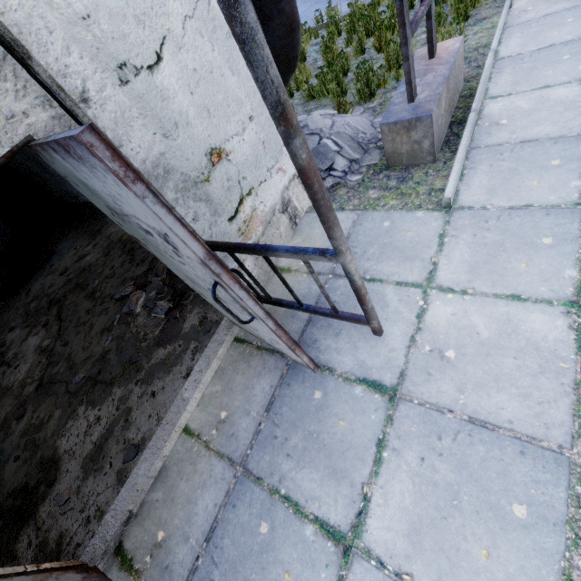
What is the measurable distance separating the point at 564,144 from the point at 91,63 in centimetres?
410

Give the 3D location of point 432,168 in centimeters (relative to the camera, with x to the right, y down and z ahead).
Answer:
(169, -145, 345)

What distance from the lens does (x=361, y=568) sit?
1.75m

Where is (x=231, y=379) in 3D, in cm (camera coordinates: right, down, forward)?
(-60, 91, 295)

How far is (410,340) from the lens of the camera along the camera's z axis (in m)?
2.41

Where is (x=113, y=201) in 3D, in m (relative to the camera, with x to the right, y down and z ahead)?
(-0.92, -0.46, 1.50)

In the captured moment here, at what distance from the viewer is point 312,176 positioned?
1.34 m

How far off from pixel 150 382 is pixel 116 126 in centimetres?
254

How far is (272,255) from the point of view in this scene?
7.02ft

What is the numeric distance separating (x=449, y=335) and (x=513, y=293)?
587mm

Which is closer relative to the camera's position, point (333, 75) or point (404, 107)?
point (404, 107)

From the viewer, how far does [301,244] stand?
3.67 m

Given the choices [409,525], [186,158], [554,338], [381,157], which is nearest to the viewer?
[409,525]

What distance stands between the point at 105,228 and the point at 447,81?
7088 mm

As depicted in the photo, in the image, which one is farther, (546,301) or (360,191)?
(360,191)

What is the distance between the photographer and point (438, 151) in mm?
3504

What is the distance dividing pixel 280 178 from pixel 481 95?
273cm

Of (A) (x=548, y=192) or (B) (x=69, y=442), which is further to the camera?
(B) (x=69, y=442)

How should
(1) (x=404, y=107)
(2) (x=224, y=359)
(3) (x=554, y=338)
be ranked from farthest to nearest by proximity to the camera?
(1) (x=404, y=107)
(2) (x=224, y=359)
(3) (x=554, y=338)

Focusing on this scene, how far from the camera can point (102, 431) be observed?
10.4 feet

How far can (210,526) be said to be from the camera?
225 cm

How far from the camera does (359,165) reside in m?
4.09

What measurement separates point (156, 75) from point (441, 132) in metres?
3.11
